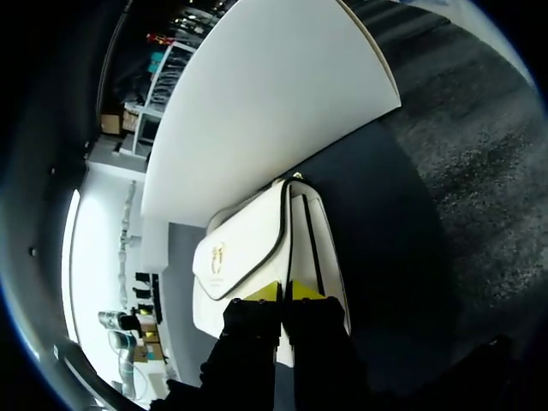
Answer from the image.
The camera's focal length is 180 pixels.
What depth would a depth sensor at the camera report for the point at 356,64 in centimeters? Roughly is fine.
9 centimeters
please estimate depth for the point at 174,215
(in centimeters) Roughly is fine.
27 centimeters
Would you say the point at 286,255 sits under 20 centimeters away from the camera?
Yep
Looking at this photo, what's the depth of the point at 252,117 in centimeters? Roughly is fine.
13 centimeters
How long would a straight line from the point at 286,255 to the point at 216,129 be in centimeters? Roughly is fine.
11 centimeters
How far away from the viewer does the point at 216,129 sit in centimeters? Roughly is fine.
13 centimeters
